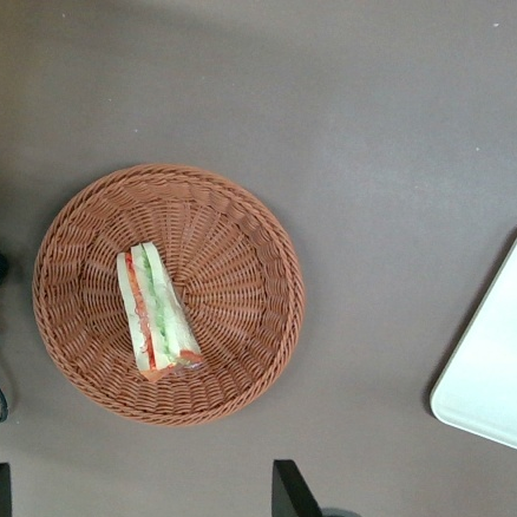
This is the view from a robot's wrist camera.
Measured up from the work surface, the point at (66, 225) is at 52 mm.
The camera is 528 mm above the work surface.
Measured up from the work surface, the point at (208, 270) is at 19 mm.
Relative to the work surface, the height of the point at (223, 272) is 17 mm.
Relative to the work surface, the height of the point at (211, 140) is 0 mm.
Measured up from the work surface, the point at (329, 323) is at 0 mm.
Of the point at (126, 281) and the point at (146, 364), the point at (126, 281) is lower.
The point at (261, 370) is 50 mm above the work surface.
